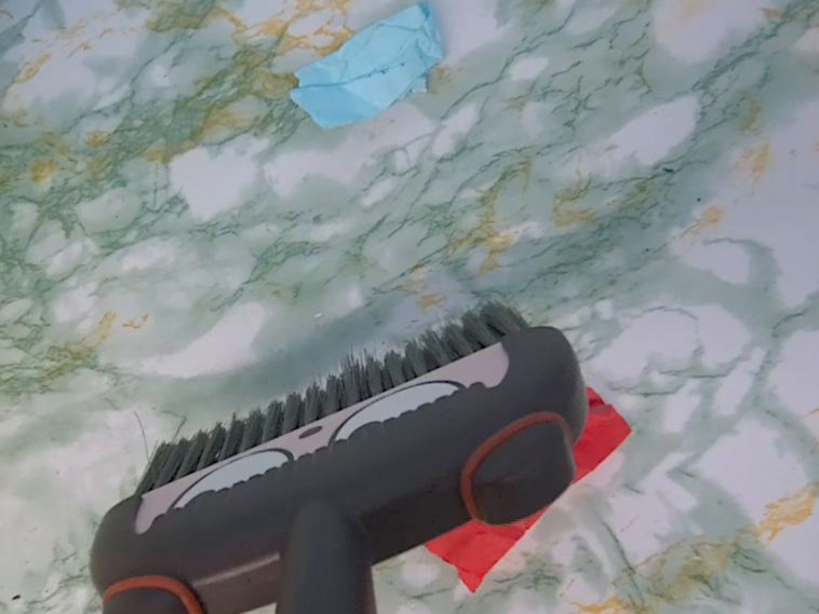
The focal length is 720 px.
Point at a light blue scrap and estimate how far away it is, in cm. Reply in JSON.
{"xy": [371, 65], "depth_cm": 35.3}
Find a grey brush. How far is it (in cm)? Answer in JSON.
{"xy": [336, 461], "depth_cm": 16.8}
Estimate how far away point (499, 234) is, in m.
0.33
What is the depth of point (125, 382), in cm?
35.5
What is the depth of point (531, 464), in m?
0.16
